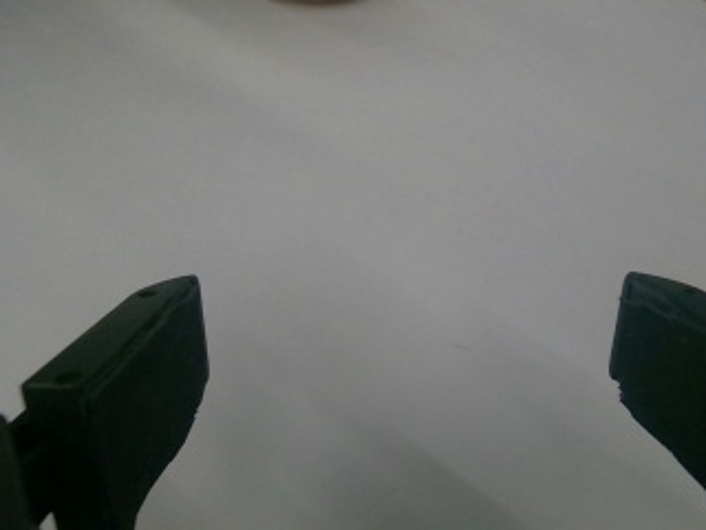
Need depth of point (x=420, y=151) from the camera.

That's 20.4 cm.

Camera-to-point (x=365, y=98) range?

Close to 22.3 cm.

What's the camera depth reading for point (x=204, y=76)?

Approximately 21.9 cm.

